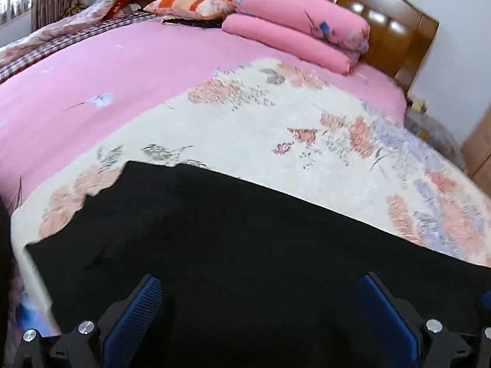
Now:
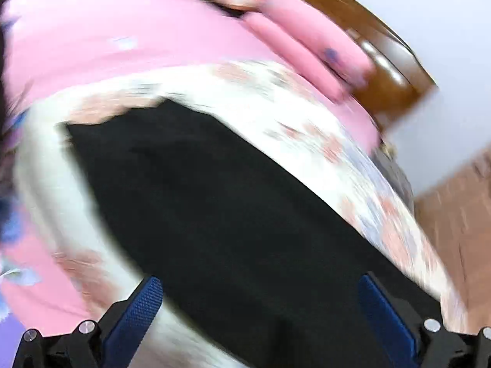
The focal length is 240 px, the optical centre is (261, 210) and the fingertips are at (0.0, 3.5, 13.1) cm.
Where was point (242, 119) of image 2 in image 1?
[238, 145]
